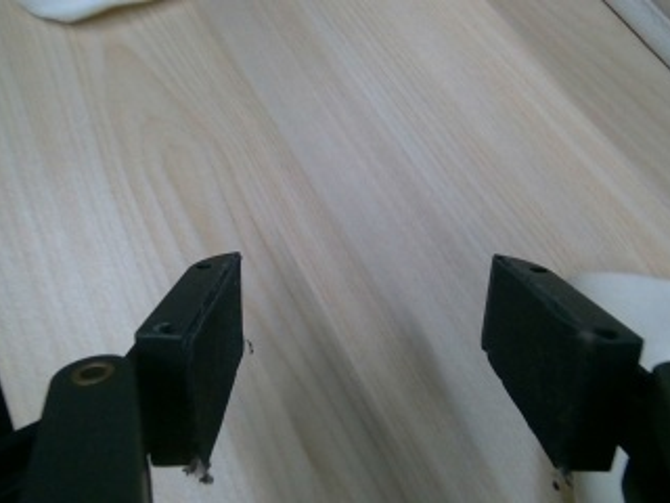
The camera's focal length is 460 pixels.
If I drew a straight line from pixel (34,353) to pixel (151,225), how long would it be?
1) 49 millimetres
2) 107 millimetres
1)
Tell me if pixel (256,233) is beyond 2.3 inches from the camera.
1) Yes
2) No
1)
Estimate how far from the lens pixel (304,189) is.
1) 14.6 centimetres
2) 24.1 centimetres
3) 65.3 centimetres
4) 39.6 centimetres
1)
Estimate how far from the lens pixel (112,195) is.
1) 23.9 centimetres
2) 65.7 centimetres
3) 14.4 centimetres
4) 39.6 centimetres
3)
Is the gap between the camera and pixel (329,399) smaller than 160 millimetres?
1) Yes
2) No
1)
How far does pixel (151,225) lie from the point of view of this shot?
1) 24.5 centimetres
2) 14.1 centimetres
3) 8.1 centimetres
2)
